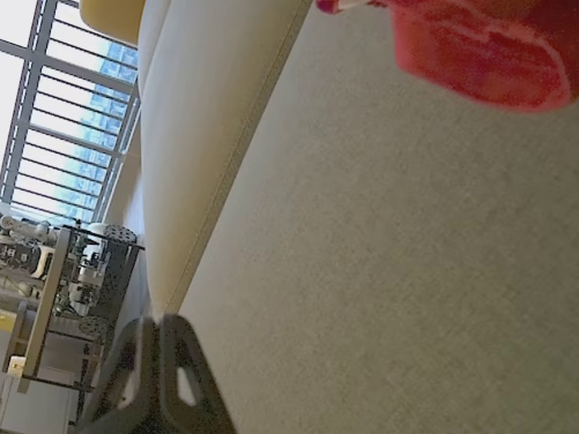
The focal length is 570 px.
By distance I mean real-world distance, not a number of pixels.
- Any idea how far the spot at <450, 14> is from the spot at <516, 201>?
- Roughly 65 millimeters in a straight line.
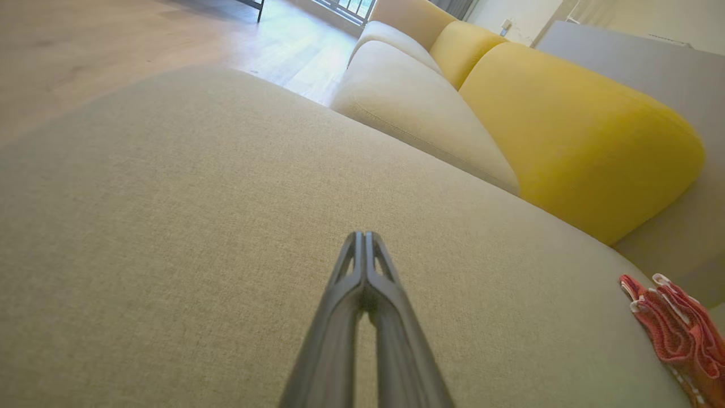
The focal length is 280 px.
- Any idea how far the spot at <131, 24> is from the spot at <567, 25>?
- Roughly 2137 millimeters in a straight line.
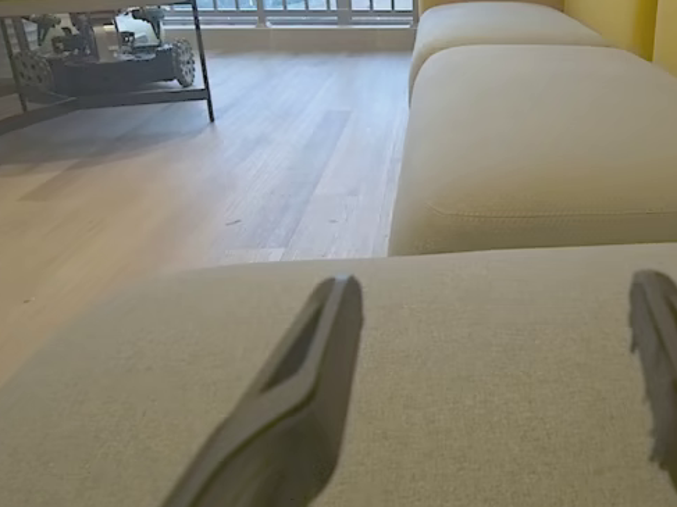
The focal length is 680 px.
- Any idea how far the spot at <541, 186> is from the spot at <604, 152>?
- Roughly 128 millimeters in a straight line.
